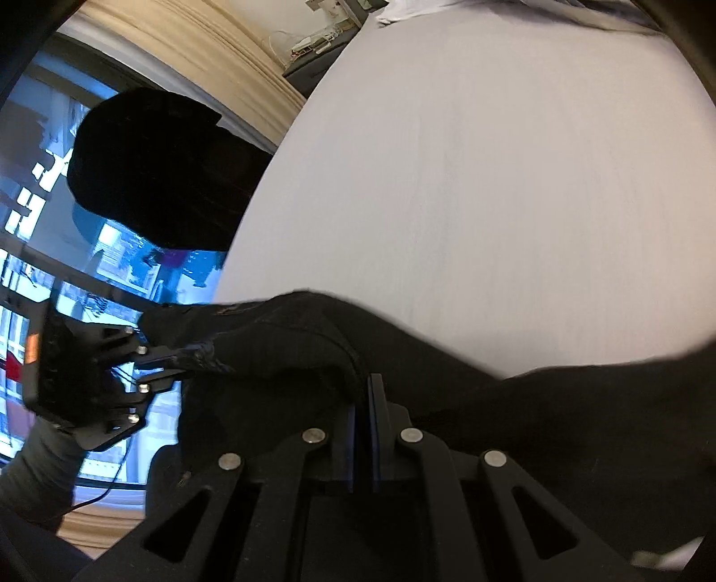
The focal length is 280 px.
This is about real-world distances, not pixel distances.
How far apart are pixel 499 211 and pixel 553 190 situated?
0.043m

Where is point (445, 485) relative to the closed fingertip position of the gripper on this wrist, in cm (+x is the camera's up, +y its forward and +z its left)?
(-0.8, -7.4, -2.0)

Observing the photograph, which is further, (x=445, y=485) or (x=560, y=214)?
(x=560, y=214)

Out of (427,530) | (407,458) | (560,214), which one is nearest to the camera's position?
(427,530)

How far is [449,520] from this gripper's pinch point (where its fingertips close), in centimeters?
8.7

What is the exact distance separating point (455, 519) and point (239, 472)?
2.16 inches

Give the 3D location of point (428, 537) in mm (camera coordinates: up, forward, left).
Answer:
(-49, 42, -14)

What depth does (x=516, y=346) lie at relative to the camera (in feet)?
0.411

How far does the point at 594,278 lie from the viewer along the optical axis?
0.354ft

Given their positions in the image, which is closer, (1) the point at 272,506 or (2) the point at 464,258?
(1) the point at 272,506

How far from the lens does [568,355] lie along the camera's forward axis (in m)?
0.108

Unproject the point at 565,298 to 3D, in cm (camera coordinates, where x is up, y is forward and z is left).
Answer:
(0.5, 11.6, -10.9)

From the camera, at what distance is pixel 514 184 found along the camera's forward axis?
14.9 centimetres

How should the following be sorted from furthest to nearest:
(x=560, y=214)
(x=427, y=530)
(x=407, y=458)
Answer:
(x=560, y=214)
(x=407, y=458)
(x=427, y=530)

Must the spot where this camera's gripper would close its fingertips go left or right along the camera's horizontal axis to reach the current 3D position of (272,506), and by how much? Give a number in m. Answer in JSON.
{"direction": "left", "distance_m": 0.021}

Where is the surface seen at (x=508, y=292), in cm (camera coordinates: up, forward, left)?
(0.9, 13.6, -8.1)

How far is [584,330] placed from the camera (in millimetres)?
106

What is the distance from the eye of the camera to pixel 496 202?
0.504 ft

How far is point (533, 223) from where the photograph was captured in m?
0.136

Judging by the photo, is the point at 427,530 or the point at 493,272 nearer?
the point at 427,530

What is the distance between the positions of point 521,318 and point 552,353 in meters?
0.026

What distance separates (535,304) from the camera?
12.5cm

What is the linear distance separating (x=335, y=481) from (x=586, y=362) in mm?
129

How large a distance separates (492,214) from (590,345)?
3.92 inches

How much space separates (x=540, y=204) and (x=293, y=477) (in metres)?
0.185

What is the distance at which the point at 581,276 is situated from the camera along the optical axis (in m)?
0.113
